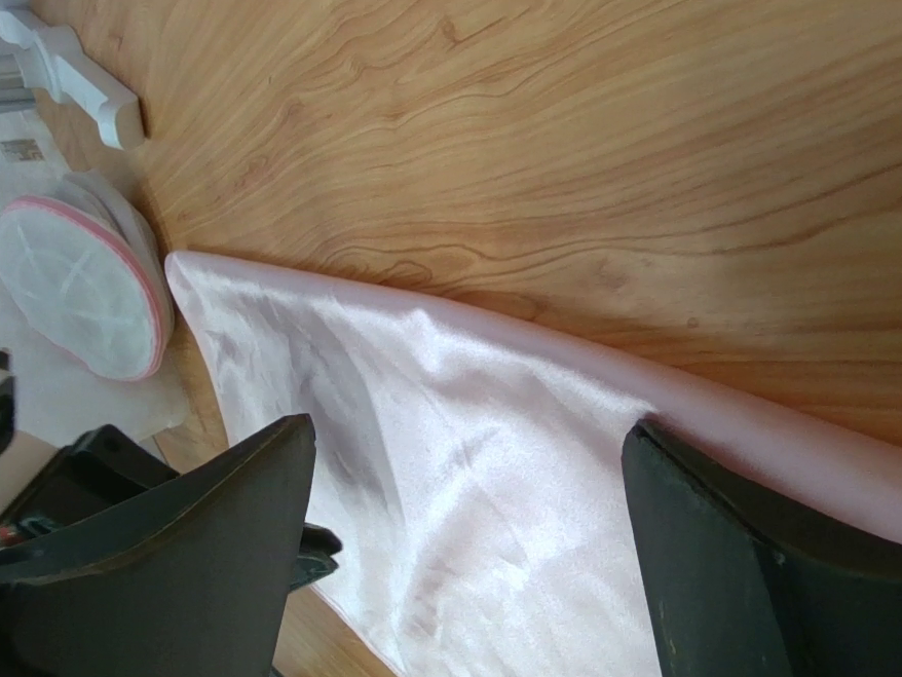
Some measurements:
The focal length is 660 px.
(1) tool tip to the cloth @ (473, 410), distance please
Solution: ~0.075 m
